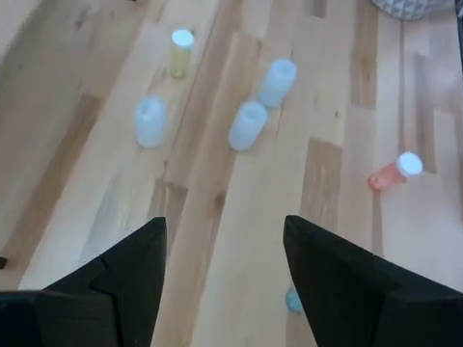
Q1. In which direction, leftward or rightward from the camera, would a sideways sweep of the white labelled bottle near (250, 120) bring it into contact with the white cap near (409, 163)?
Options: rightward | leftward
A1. rightward

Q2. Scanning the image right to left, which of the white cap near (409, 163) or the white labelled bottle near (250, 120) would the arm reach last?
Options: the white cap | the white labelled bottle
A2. the white labelled bottle

